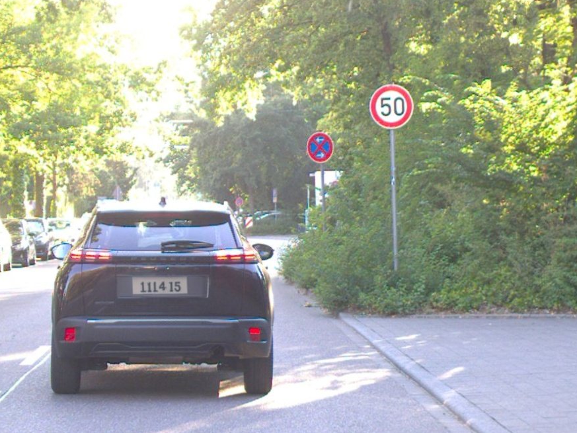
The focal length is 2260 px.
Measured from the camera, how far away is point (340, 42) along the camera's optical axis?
4855 centimetres

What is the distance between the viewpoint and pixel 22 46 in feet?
182

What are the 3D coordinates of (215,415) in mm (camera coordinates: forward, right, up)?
(16394, -530, -1433)

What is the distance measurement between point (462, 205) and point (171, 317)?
18.1 metres

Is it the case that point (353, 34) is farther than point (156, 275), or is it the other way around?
point (353, 34)

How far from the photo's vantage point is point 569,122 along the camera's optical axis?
3129 cm

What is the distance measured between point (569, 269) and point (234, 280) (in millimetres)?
12194

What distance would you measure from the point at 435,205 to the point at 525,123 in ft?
7.41

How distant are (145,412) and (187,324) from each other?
76 cm

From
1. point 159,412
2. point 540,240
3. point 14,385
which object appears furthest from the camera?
point 540,240

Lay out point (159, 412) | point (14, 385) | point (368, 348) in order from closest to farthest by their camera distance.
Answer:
1. point (159, 412)
2. point (14, 385)
3. point (368, 348)

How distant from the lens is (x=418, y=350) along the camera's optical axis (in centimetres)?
2250

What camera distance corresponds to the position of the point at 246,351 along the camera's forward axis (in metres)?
18.7

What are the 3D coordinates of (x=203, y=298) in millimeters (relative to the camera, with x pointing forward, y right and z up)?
(17014, -640, -614)

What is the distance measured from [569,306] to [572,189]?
4033 mm

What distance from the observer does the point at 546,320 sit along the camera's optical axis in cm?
2625

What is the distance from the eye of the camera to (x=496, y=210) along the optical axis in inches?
1225

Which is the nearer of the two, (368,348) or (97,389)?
(97,389)

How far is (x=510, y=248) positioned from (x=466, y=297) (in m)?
1.26

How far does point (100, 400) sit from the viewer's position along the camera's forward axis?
17.4m

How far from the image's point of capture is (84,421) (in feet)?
52.2

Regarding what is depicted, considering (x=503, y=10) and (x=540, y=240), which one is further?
(x=503, y=10)

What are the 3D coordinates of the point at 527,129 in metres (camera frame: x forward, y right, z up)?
(31.14, 3.28, 1.18)
